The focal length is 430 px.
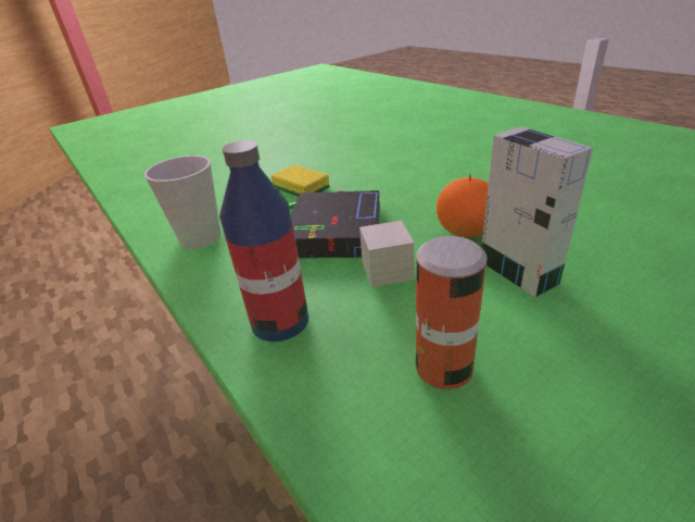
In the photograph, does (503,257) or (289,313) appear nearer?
(289,313)

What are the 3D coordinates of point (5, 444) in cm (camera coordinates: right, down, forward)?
(-98.8, 52.9, 125.4)

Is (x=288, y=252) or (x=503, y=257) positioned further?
(x=503, y=257)

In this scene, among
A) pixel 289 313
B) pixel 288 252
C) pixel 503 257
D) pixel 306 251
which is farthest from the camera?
pixel 306 251

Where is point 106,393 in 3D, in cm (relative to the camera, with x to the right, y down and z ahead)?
(-76.5, 42.0, 137.9)

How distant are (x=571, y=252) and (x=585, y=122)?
52.1cm

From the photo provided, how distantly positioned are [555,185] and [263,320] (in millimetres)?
312

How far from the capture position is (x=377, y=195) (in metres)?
0.651

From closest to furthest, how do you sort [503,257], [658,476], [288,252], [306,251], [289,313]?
[658,476] < [288,252] < [289,313] < [503,257] < [306,251]

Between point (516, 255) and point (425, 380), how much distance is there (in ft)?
0.616

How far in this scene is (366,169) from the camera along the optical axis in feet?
2.669

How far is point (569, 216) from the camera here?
43.8 centimetres

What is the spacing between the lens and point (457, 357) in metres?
0.362

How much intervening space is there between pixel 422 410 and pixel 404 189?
0.434 meters

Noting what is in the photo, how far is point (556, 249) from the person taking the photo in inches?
17.91

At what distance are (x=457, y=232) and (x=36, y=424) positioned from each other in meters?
1.408

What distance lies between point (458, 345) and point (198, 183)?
0.401 metres

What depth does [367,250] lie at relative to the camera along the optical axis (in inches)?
19.75

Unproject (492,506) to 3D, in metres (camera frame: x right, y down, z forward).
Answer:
(0.102, 0.173, 0.306)

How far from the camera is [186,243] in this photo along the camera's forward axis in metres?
0.623

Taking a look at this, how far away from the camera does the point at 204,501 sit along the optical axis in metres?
1.068

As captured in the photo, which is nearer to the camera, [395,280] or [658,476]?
[658,476]

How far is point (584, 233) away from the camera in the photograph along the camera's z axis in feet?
1.892
